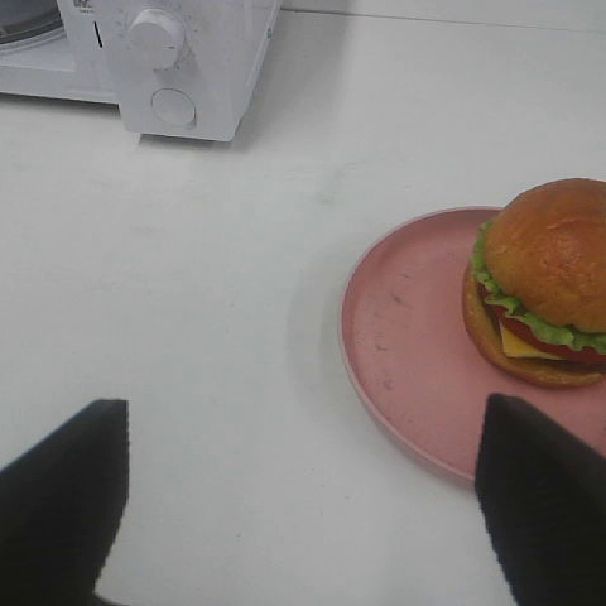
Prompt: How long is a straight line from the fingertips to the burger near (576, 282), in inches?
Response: 10.4

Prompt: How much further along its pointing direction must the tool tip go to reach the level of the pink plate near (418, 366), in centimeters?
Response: 25.3

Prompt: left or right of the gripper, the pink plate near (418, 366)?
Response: right

